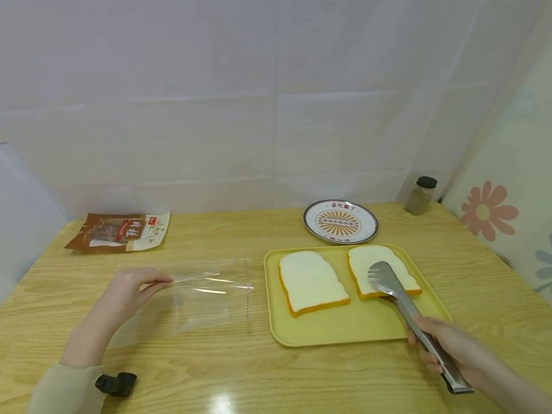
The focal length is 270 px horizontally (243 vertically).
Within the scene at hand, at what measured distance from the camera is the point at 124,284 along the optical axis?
372 mm

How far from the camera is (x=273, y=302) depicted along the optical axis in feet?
1.577

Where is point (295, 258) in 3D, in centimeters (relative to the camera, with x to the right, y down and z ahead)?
(3.9, 11.5, 55.7)

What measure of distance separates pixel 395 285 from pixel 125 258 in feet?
1.750

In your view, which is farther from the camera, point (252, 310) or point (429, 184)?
point (429, 184)

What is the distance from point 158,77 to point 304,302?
19.29 inches

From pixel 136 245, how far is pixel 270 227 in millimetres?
305

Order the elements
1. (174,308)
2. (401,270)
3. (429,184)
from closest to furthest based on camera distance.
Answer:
(174,308) → (401,270) → (429,184)

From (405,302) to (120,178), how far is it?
0.611 metres

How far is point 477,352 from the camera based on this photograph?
0.327 m

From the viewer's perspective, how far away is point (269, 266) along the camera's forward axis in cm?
54.1

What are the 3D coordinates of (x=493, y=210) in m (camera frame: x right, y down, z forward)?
(0.471, 0.008, 0.611)

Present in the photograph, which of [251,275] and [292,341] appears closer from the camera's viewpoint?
[292,341]

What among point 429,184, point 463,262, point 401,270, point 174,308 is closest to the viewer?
point 174,308

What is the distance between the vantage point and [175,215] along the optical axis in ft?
2.256

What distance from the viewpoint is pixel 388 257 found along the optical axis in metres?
0.559

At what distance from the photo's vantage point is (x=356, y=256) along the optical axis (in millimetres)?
567

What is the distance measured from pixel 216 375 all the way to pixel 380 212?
1.797ft

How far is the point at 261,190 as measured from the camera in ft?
2.221

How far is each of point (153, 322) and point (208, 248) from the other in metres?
0.193

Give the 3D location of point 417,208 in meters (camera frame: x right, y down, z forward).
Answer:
(0.366, 0.006, 0.720)

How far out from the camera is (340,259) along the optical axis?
1.837 ft

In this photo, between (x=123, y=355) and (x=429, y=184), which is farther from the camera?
(x=429, y=184)
